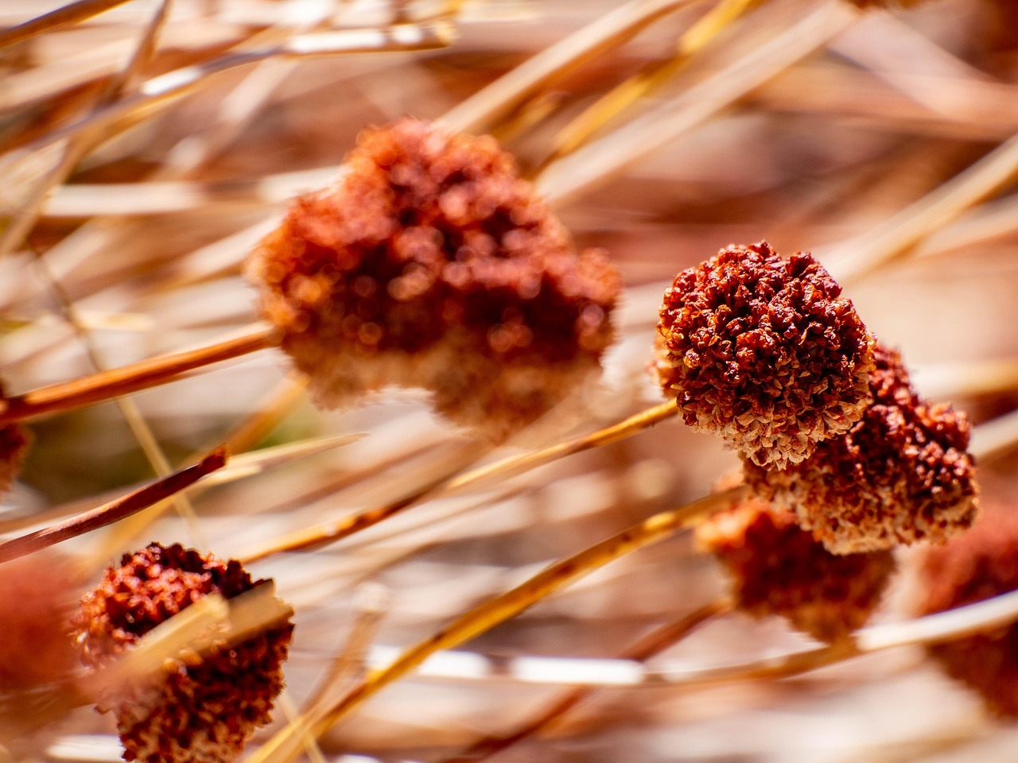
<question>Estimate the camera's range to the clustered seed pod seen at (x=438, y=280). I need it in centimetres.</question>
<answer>roughly 9.6 centimetres</answer>
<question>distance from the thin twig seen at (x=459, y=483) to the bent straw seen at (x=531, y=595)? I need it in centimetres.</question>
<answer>roughly 0.9 centimetres</answer>
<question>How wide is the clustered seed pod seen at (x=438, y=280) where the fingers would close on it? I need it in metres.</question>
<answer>roughly 0.025 metres</answer>
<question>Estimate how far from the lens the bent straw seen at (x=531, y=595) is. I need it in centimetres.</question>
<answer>roughly 9.8 centimetres</answer>
